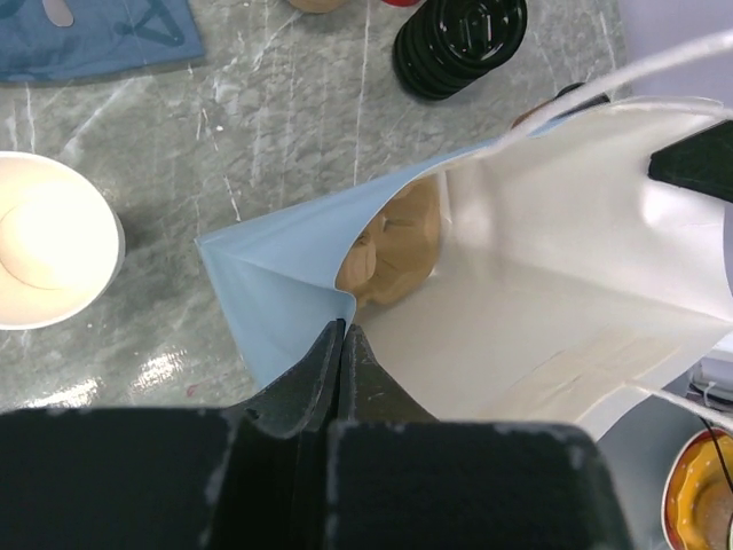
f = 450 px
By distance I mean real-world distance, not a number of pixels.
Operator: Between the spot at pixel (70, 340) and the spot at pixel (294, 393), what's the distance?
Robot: ~14.8 inches
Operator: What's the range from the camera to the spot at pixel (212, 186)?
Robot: 16.4 inches from the camera.
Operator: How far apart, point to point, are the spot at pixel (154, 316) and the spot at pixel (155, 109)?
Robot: About 7.2 inches.
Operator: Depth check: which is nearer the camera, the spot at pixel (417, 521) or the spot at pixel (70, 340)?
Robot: It looks like the spot at pixel (417, 521) is nearer.
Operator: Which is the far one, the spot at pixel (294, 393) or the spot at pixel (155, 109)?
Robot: That would be the spot at pixel (155, 109).
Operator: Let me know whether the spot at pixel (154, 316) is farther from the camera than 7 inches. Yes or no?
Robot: Yes
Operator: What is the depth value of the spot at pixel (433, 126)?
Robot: The spot at pixel (433, 126) sits about 20.1 inches away.
